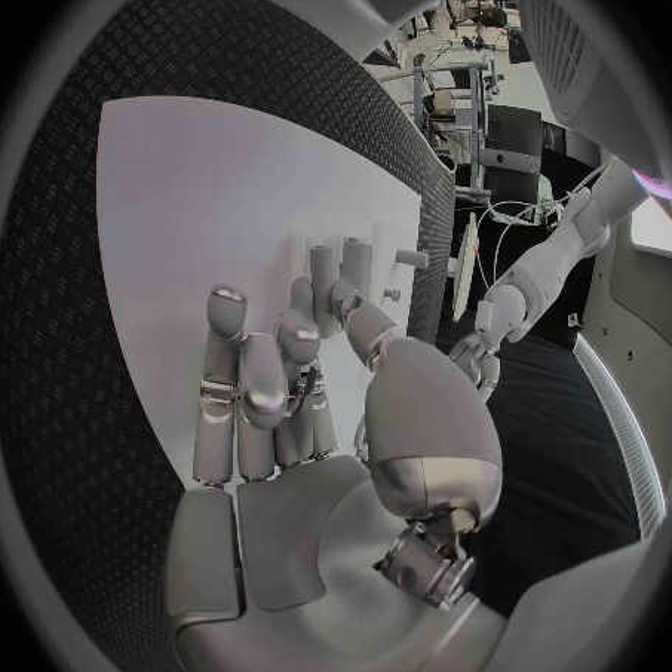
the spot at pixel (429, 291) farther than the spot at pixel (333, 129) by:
0.332 m
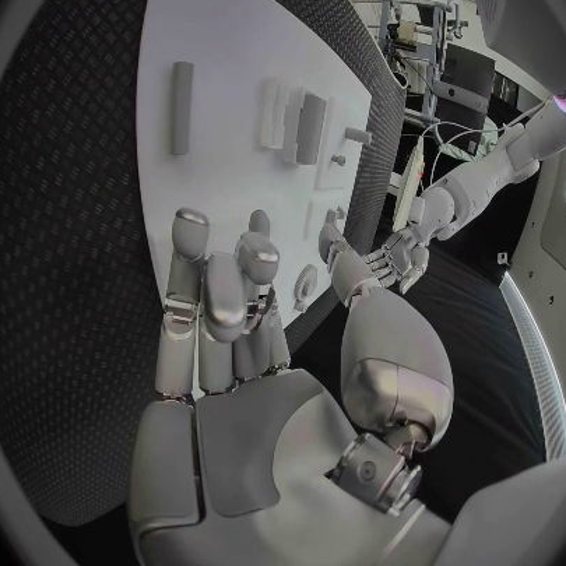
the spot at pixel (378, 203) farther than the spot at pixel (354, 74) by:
0.366 m
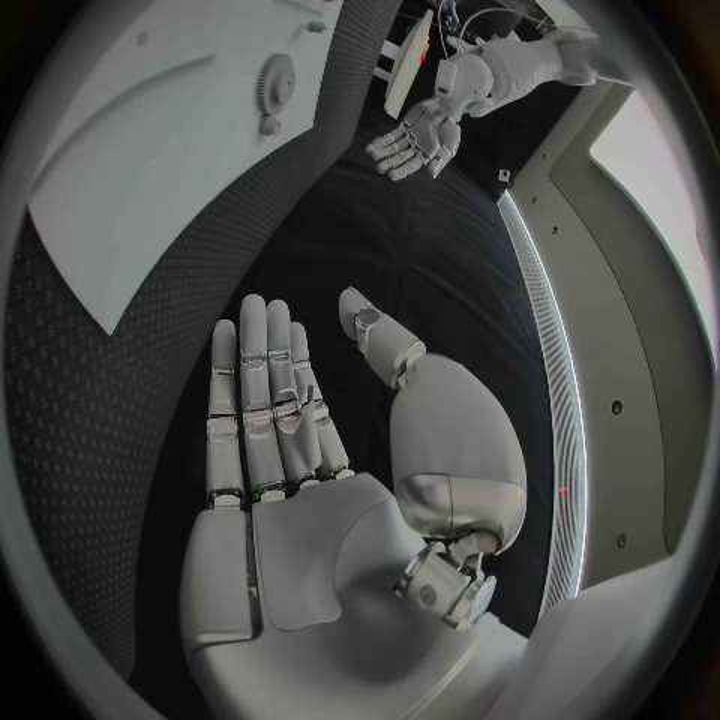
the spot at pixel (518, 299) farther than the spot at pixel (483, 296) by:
0.162 m
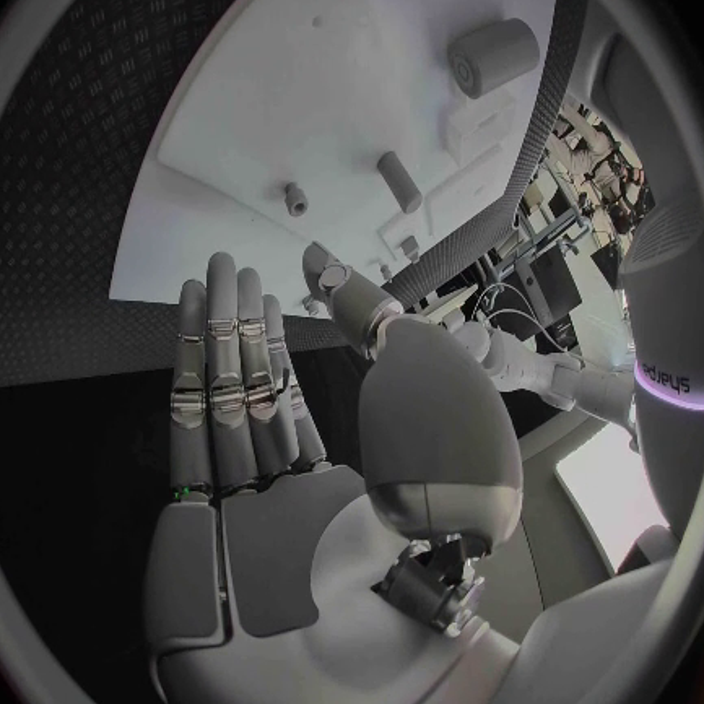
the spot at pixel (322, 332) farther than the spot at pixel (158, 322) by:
0.319 m
